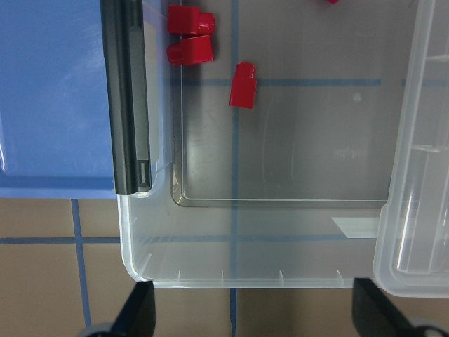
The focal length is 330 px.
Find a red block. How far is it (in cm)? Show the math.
Location: (243, 81)
Edge pixels: (240, 106), (247, 63)
Size in pixels = sqrt((247 - 240)^2 + (106 - 63)^2) = 44 px
Physical size: about 5.8 cm
Distance = focal length * physical size / size in pixels = 330 * 5.8 / 44 = 43.5 cm
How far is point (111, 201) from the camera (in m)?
0.491
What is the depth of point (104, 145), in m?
0.467
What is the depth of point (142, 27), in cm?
28.0
